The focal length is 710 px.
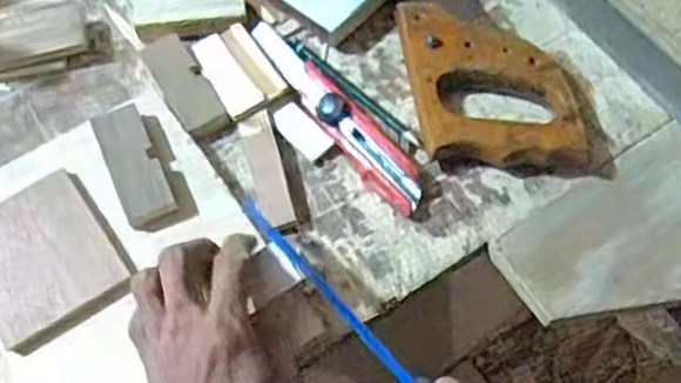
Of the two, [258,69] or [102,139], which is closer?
[102,139]

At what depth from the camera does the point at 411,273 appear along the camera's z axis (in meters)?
0.46

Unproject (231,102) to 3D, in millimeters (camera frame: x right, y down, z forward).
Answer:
(-77, -63, 504)

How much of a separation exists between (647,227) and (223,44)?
0.33 meters

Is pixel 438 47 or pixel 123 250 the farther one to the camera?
pixel 438 47

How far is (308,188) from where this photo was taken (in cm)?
48.7

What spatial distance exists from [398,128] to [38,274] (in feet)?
0.82

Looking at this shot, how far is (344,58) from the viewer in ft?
1.79

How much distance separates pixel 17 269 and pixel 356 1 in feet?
0.97

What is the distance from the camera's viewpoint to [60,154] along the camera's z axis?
465 millimetres

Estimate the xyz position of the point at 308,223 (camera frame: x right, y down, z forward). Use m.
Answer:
(-0.022, 0.022, 0.476)

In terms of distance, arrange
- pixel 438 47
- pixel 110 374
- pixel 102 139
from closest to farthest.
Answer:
pixel 110 374, pixel 102 139, pixel 438 47

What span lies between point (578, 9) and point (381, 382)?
83.0 centimetres

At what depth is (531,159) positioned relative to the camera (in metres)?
0.48

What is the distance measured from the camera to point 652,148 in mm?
502

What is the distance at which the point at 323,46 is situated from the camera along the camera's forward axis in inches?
21.50

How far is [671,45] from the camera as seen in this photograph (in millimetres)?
496

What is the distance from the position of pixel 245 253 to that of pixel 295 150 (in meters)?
0.12

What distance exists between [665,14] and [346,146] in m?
0.27

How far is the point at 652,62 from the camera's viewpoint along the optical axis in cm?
50.8

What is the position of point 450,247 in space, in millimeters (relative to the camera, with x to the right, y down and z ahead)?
(72, 37, 470)

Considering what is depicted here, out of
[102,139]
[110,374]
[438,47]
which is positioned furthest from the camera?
[438,47]
